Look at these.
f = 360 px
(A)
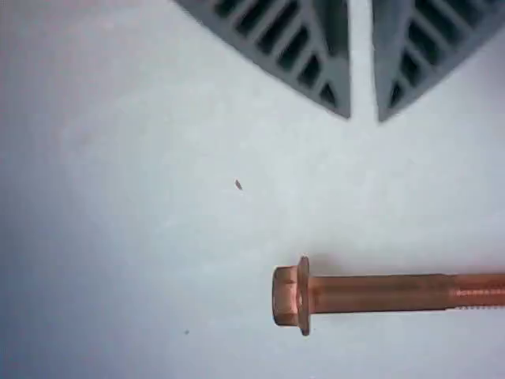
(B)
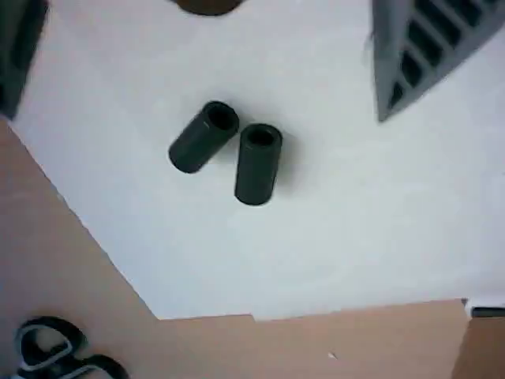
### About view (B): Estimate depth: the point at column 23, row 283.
21.1cm.

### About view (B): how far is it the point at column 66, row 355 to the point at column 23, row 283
4.9cm.

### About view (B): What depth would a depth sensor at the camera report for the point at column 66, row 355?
20.7cm.

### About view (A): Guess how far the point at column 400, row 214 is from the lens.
21.6cm.

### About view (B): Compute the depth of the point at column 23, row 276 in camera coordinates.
21.1cm.

